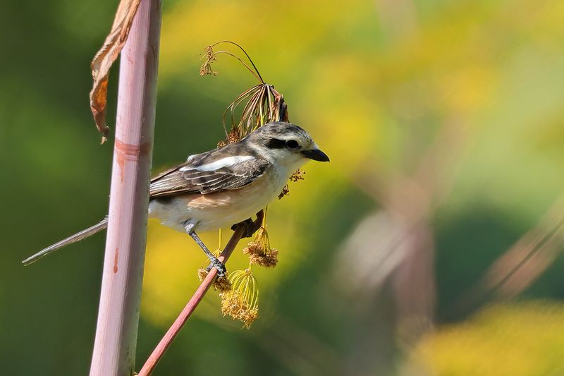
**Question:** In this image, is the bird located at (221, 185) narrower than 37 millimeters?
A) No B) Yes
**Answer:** A)

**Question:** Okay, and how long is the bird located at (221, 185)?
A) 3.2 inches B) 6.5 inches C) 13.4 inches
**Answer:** B)

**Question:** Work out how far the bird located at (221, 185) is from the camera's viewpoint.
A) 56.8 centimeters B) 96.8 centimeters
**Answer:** A)

